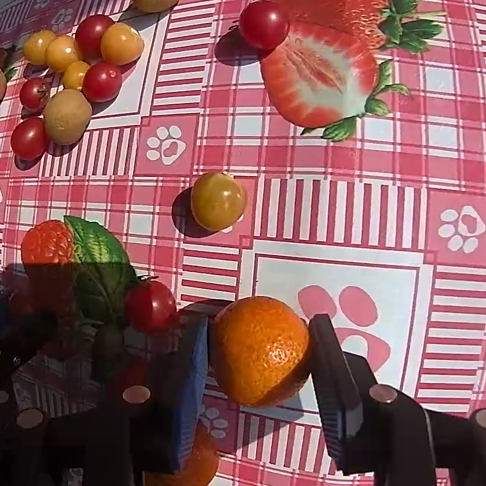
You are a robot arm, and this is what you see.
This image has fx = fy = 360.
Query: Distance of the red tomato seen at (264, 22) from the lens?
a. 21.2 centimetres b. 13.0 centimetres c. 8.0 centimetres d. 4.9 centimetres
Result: b. 13.0 centimetres
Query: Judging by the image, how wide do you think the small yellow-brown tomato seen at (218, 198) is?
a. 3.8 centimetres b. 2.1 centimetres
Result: b. 2.1 centimetres
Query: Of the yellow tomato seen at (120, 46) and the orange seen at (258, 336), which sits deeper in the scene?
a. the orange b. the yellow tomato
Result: b. the yellow tomato
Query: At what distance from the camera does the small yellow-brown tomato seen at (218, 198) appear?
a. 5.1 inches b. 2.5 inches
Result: a. 5.1 inches
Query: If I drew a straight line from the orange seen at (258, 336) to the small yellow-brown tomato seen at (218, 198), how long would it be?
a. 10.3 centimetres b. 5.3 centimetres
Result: b. 5.3 centimetres
